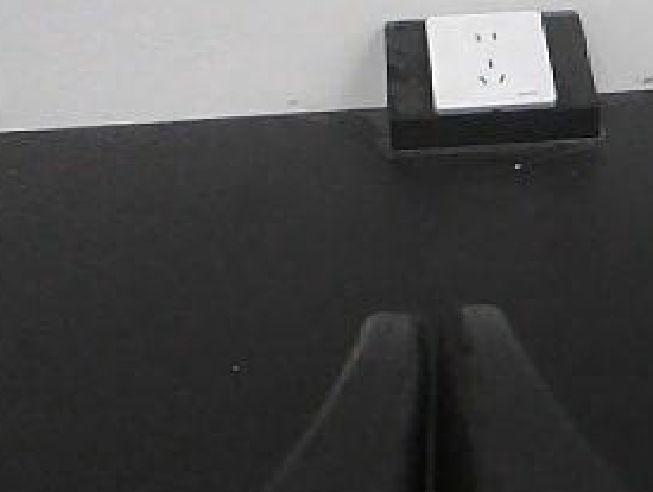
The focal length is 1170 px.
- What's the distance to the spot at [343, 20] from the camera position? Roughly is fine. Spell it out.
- eighty-five centimetres
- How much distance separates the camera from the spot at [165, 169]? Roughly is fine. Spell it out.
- eighty centimetres
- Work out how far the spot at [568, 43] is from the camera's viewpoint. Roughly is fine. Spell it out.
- eighty-two centimetres
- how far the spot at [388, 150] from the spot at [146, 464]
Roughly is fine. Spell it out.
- thirty-four centimetres
